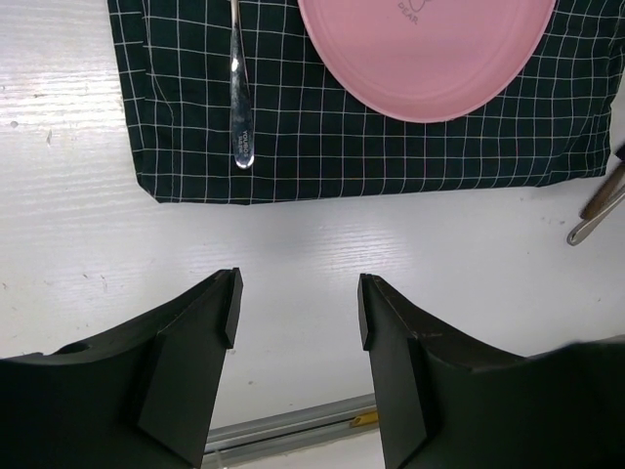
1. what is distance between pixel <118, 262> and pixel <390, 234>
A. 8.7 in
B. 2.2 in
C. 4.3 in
A. 8.7 in
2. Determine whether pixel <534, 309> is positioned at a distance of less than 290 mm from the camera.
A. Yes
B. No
B. No
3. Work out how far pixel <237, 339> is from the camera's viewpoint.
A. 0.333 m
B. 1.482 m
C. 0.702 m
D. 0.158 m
A. 0.333 m
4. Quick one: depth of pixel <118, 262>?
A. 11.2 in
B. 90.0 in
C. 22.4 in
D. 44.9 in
A. 11.2 in
